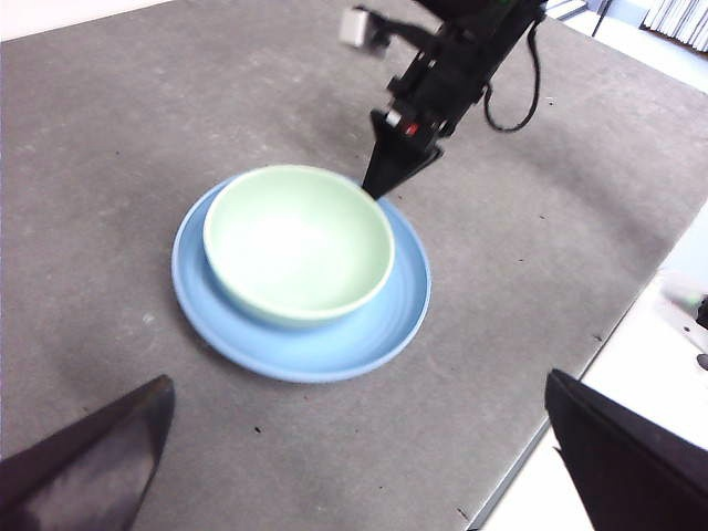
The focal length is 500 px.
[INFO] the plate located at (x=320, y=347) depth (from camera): 15.6 in
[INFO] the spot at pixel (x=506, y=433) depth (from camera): 15.6 in
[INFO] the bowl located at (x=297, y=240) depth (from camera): 17.5 in
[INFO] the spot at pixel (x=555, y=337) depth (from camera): 18.2 in
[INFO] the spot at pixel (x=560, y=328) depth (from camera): 18.6 in
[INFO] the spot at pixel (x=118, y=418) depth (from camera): 3.9 in
